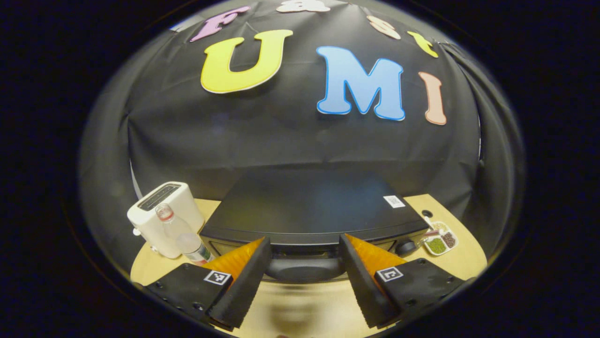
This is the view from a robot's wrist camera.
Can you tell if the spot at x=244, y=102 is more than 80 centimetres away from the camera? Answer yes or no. No
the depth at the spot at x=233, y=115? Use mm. 423 millimetres, roughly.
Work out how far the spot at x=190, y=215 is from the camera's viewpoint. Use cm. 35.5 centimetres.
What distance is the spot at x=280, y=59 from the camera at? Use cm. Close to 35.7 centimetres.
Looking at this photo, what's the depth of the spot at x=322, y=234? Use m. Depth: 0.170 metres.
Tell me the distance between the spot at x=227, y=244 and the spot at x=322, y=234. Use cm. I'd say 12.6 centimetres.
